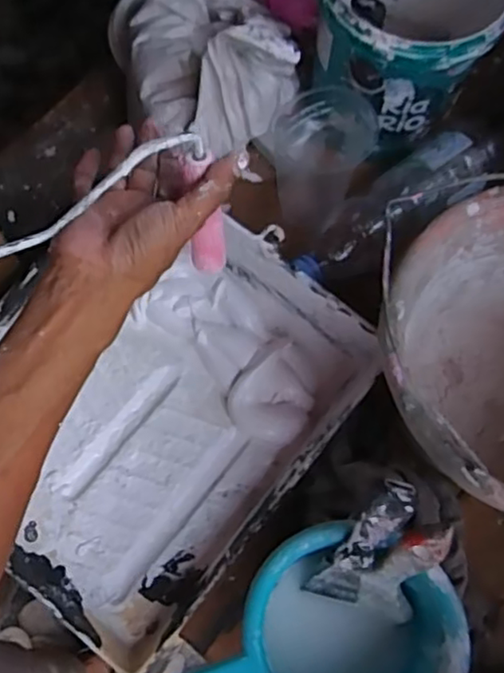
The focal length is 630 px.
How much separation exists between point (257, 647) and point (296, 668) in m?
0.09

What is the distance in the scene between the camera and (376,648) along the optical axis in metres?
0.47

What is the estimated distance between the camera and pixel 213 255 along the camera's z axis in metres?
0.46

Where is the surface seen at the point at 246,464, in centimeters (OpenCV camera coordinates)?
(-0.6, 11.5, 55.2)

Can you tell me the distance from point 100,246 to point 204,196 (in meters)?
0.07

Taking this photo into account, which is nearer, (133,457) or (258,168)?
(133,457)

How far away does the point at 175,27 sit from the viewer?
67.0cm

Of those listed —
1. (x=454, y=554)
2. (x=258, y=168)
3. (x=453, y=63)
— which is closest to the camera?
(x=454, y=554)

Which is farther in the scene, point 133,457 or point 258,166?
point 258,166

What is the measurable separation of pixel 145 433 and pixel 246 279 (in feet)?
0.57

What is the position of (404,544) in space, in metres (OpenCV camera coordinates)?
(0.094, 0.131, 0.390)

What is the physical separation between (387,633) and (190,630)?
0.16 meters

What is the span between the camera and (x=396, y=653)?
465 mm

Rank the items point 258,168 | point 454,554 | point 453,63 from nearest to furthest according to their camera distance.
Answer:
1. point 454,554
2. point 453,63
3. point 258,168

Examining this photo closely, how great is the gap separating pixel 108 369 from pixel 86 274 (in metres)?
0.22

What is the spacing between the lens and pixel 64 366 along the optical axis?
0.35m

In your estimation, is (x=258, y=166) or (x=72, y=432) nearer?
(x=72, y=432)

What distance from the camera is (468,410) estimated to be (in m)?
0.59

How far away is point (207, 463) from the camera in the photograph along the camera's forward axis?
55.2cm

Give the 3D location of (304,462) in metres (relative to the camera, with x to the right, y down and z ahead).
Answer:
(0.042, 0.105, 0.515)

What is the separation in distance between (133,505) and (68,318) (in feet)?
0.79

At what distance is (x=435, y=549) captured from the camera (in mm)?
376

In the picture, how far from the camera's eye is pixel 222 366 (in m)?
0.58
